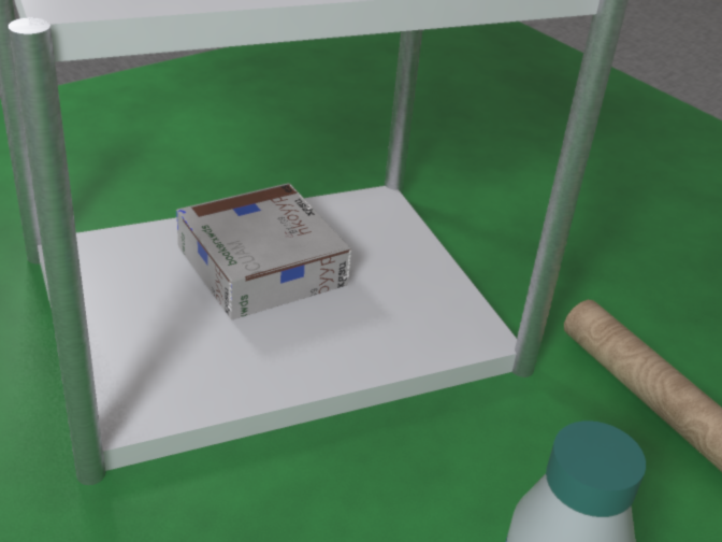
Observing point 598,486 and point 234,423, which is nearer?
point 598,486

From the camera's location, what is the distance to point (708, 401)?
483mm

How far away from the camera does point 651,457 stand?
48.4 centimetres

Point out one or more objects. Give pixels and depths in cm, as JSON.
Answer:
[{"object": "box", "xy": [262, 250], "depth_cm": 53.2}]

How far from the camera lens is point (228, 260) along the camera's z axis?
1.710 ft

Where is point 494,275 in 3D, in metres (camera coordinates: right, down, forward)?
(0.085, 0.003, 0.600)

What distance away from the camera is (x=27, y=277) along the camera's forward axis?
56.1 cm

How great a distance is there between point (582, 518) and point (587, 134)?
0.641 feet

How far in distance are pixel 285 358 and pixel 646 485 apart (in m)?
0.195

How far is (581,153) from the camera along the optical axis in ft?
1.444

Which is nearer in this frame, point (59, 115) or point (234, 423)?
point (59, 115)

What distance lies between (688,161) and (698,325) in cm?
21.1

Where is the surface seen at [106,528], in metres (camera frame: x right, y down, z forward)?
(-0.114, 0.115, 0.424)

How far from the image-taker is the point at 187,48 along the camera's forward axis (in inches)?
13.44

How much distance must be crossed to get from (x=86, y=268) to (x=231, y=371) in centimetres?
12.2

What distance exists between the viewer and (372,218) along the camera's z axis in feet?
2.023

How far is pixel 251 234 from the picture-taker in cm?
54.3

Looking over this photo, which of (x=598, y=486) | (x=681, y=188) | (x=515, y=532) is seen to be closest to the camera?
(x=598, y=486)
